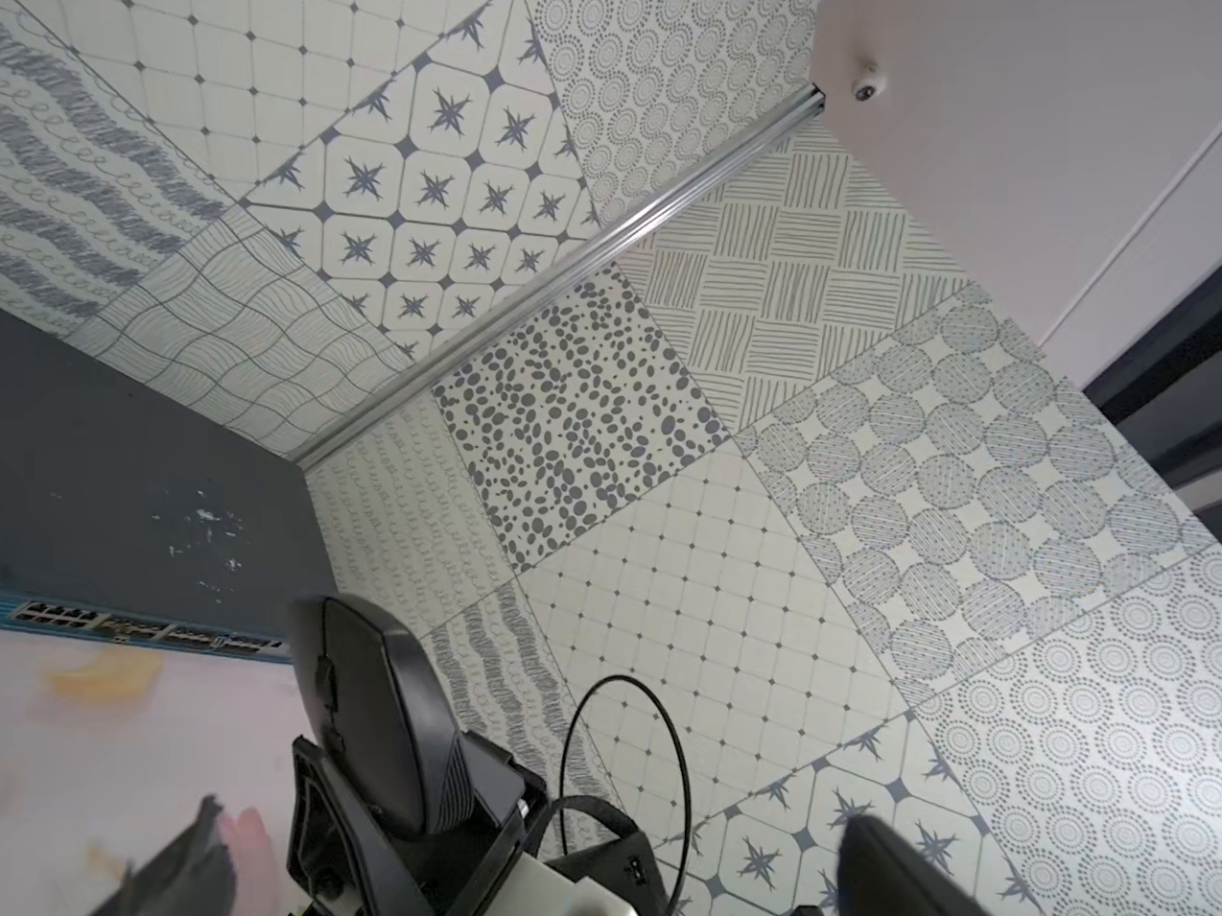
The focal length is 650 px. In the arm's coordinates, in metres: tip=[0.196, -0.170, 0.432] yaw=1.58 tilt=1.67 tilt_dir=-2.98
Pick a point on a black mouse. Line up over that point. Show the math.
Black mouse: pixel (369, 686)
Going straight down, the gripper lands: below the image
Gap right in the image ≈ -0.001 m
Gap up in the image ≈ 0.090 m
Image right, in the arm's axes = (cos(yaw), sin(yaw)) = (cos(1.58), sin(1.58)) = (-0.009, 1.000)
Image up, in the arm's axes = (-sin(yaw), cos(yaw)) = (-1.000, -0.009)
Move = gap right * image right + gap up * image up = -0.001 * (-0.009, 1.000) + 0.090 * (-1.000, -0.009) = (-0.090, -0.002) m
Target = tip + move = (0.196, -0.170) + (-0.090, -0.002) = (0.106, -0.172) m
Length of the move = sqrt((-0.090)^2 + (-0.002)^2) = 0.090 m
Lined up before the move (within 0.02 m)? 0.090 >= 0.02, so no
